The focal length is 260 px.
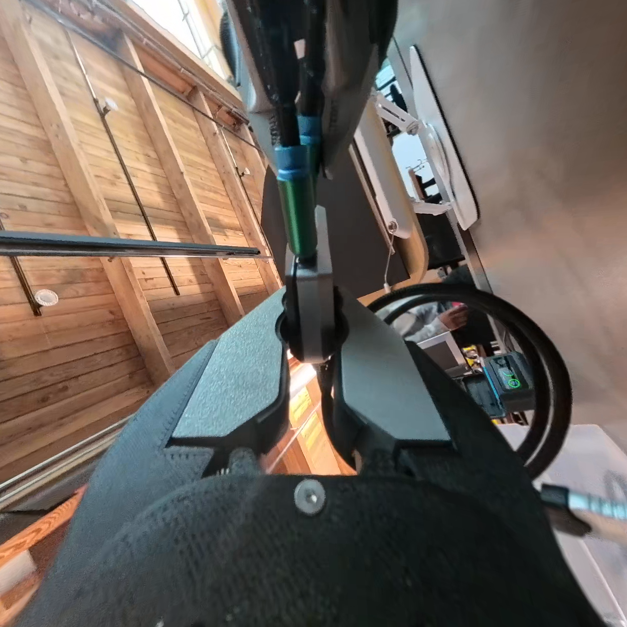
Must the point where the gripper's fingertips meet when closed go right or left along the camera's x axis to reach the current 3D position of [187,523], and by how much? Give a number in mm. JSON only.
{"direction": "left", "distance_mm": 22}

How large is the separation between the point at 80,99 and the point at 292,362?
13.402 ft

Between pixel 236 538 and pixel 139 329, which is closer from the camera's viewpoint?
pixel 236 538

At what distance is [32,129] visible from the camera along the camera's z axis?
2407mm

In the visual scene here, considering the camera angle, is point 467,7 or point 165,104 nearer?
point 467,7

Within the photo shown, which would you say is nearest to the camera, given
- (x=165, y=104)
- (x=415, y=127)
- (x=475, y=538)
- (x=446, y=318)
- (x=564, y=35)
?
(x=475, y=538)

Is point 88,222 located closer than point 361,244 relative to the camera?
No

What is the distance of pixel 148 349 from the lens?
2485mm

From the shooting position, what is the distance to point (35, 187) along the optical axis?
2.266 meters

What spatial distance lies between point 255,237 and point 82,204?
8.274ft

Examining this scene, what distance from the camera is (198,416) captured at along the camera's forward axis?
0.068 meters

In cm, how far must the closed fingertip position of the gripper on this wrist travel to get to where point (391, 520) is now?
11.8

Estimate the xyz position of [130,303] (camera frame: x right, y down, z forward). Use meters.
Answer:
(-1.708, -0.096, 2.458)

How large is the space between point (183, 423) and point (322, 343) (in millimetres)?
53

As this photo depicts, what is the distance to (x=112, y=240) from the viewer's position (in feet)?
7.288

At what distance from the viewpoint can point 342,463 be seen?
4.872m

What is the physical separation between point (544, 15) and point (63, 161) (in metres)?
3.612

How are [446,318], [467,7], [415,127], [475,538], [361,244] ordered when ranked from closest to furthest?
[475,538] → [467,7] → [361,244] → [415,127] → [446,318]

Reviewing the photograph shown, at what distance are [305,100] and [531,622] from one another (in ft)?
0.430

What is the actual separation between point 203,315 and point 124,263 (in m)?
1.125

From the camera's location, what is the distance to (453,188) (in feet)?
1.294

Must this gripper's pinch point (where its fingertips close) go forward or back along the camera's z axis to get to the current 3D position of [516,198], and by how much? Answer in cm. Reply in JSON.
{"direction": "forward", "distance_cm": 4.7}

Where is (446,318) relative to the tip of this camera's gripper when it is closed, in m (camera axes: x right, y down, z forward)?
(0.666, 0.038, 1.166)

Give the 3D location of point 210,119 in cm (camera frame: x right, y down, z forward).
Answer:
(-175.2, -329.2, 446.0)

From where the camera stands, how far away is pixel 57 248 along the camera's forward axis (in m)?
1.911

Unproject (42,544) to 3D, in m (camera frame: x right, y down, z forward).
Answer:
(-1.543, 1.316, 1.500)

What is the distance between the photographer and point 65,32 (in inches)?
120.08
